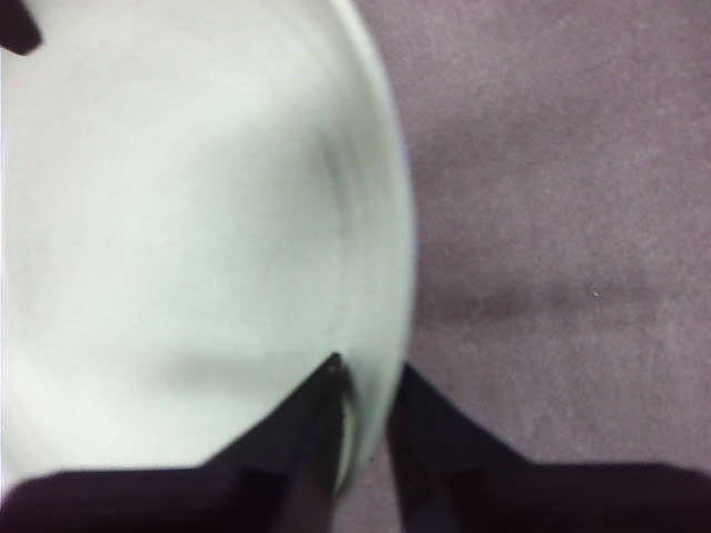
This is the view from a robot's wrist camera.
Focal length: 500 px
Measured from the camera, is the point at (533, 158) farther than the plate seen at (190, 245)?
yes

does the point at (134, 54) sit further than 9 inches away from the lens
no

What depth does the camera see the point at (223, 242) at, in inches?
approx. 6.0 inches

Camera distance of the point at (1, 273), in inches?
approx. 6.2 inches

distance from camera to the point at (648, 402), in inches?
approx. 9.4 inches

